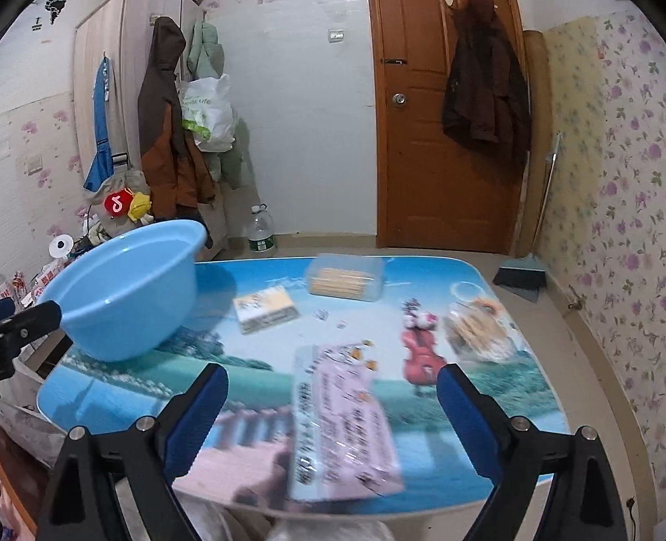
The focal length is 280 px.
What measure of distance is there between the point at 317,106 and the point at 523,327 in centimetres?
151.0

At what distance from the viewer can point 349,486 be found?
0.136m

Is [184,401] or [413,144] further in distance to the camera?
[413,144]

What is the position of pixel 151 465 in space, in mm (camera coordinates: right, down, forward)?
(-43, 45, 42)

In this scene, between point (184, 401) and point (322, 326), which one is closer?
point (184, 401)

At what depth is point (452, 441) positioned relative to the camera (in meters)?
0.161

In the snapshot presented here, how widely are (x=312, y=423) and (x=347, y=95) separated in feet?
5.010

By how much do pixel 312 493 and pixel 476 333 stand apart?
0.206 m

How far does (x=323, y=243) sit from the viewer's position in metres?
1.727

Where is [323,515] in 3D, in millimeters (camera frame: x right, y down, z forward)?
(-6, 151, 121)

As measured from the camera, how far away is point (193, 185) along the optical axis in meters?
1.046

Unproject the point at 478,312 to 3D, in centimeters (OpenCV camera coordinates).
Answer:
(15.4, 4.2, 26.2)

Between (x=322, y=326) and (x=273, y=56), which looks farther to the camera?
(x=273, y=56)

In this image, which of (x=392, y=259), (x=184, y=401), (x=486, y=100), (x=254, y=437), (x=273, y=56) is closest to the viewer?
(x=184, y=401)

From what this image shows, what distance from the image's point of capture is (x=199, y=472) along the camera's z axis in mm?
142

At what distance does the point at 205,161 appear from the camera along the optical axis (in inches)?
43.82

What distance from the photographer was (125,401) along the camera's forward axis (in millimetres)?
190

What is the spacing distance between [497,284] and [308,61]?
157.4 cm

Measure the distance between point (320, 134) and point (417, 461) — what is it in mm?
1547

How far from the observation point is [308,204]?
163.4cm

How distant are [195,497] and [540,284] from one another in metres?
1.573

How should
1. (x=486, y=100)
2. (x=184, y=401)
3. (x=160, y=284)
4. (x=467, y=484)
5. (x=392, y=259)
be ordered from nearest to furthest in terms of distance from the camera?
(x=184, y=401) < (x=467, y=484) < (x=160, y=284) < (x=392, y=259) < (x=486, y=100)

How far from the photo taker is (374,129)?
1360 mm
